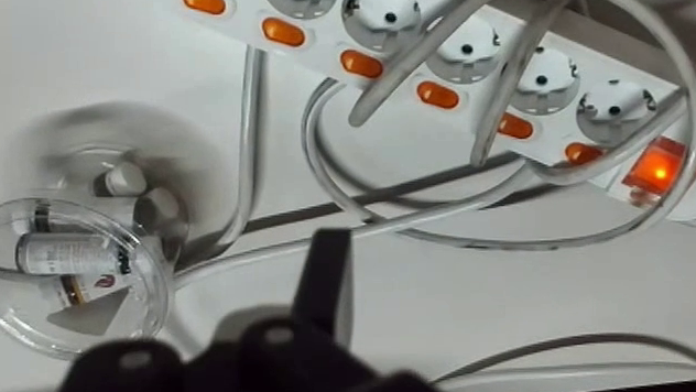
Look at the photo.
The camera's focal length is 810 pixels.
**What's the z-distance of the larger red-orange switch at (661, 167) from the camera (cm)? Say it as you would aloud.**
Forty centimetres.

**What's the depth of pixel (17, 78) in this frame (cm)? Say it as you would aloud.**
Fifty centimetres.

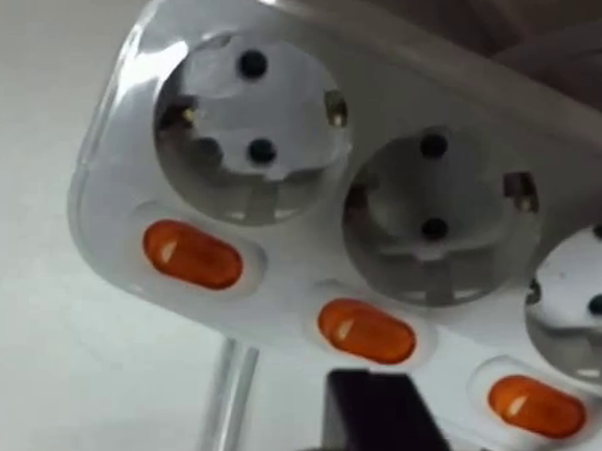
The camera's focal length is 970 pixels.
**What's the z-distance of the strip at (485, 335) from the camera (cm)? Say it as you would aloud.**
Twenty-one centimetres.

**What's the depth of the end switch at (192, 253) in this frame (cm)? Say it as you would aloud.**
Twenty-one centimetres.

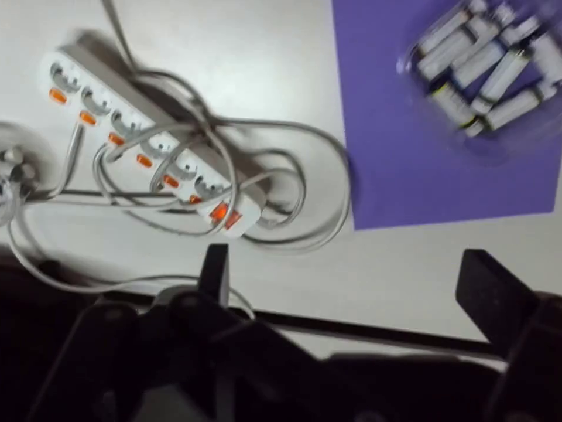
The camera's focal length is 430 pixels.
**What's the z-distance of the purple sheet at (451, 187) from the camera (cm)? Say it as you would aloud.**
Fifty-eight centimetres.

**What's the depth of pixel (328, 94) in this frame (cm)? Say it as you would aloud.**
Fifty-three centimetres.

